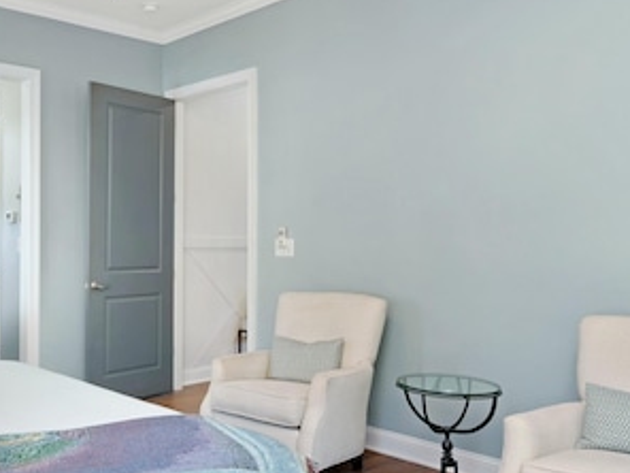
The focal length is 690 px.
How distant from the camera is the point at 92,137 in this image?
4.64m

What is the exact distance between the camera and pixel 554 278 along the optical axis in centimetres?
343

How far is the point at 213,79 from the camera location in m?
4.97

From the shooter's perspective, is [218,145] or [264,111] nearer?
[264,111]

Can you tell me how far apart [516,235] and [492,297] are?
1.08ft

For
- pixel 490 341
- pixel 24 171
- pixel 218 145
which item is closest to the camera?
pixel 490 341

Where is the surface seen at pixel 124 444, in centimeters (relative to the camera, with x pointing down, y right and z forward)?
(51, -47, 164)

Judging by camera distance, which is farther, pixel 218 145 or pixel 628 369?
pixel 218 145

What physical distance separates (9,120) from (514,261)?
3854 mm

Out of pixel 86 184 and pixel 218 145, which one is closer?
pixel 86 184

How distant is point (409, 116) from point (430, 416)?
5.33ft

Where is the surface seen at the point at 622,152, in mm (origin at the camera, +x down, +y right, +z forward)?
(-370, 1300, 3250)

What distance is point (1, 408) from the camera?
6.87ft

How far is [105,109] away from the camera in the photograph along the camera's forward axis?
4.72m

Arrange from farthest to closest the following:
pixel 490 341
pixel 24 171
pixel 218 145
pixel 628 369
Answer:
pixel 218 145, pixel 24 171, pixel 490 341, pixel 628 369

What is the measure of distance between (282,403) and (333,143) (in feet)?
5.55

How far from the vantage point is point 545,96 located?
3469mm

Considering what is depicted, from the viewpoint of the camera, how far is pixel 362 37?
13.6ft

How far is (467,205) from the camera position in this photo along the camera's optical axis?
372cm

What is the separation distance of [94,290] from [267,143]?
1.60 m

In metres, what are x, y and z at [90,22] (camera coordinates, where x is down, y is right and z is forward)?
(-1.59, -1.66, 4.83)

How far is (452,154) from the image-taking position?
3.78 m

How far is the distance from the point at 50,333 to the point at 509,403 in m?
2.95
